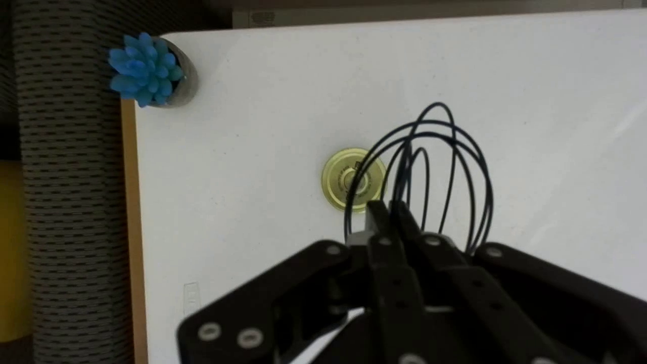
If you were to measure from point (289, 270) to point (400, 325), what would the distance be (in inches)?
1.56

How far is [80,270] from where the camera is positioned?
0.46 metres

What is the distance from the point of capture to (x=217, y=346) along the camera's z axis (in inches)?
3.17

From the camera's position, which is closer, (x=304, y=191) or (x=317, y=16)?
(x=304, y=191)

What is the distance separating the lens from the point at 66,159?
1.477 feet

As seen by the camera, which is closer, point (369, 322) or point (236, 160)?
point (369, 322)

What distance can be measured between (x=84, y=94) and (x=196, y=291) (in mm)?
275

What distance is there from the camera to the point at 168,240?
0.39 m

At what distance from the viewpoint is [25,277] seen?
1.761ft

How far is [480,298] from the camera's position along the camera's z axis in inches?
3.60

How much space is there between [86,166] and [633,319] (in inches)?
20.36

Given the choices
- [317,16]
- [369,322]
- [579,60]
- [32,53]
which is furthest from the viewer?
[317,16]

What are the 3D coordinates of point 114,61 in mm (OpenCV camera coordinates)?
(-172, -100, 305)

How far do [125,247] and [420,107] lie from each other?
0.40 meters

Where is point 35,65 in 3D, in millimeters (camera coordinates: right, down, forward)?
(-346, -141, 445)

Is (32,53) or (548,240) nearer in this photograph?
(548,240)

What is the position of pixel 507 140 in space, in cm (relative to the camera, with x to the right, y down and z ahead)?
(18.3, -4.3, 36.9)

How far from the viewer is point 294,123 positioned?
1.245 ft

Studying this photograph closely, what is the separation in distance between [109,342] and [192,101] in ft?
1.09

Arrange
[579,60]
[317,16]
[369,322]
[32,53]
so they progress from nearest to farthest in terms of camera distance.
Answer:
[369,322], [579,60], [32,53], [317,16]

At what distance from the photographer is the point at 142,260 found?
430mm

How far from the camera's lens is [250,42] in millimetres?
380

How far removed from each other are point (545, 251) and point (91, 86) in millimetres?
539
